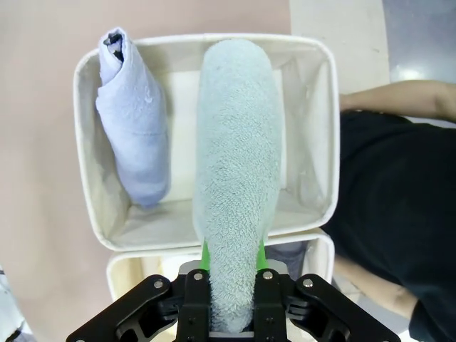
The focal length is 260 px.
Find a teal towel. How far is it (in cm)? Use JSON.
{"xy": [239, 120], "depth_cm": 15.0}
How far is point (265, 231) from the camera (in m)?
0.129
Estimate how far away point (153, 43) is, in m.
0.222
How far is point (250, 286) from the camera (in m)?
0.101
